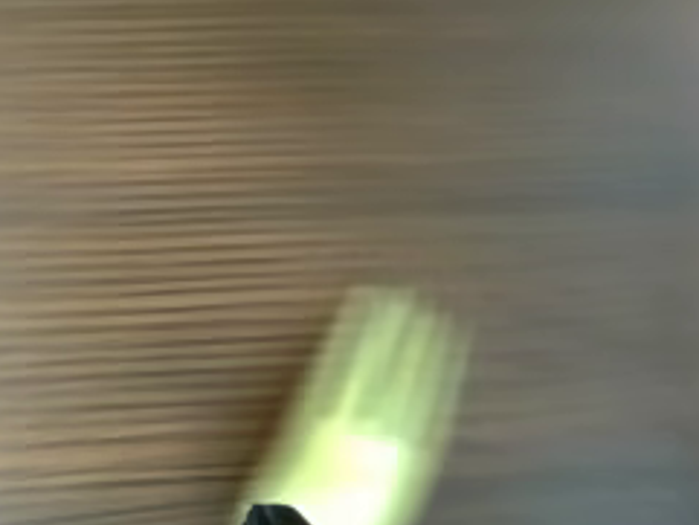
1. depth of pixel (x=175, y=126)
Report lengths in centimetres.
15.8 centimetres
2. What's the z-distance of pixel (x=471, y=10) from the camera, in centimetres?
17.1 centimetres
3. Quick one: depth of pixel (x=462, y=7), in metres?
0.171 metres
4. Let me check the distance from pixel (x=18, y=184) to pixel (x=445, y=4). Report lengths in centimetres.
8.0 centimetres
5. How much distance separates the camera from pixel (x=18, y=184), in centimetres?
15.1 centimetres
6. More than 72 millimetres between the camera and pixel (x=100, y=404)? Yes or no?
Yes
